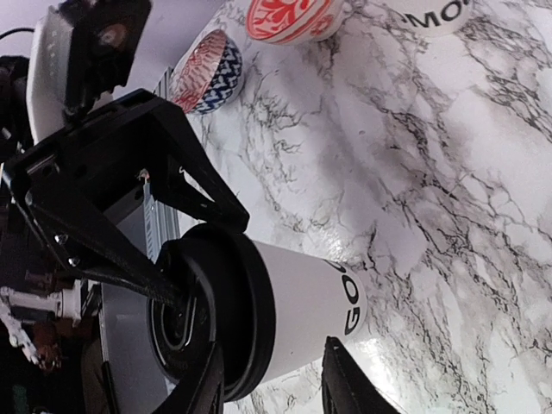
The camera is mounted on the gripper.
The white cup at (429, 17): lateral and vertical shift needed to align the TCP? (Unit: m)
0.109 metres right, 0.134 metres up
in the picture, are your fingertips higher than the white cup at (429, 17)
no
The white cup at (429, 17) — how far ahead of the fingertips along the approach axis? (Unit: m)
0.132 metres
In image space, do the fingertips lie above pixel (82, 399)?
yes
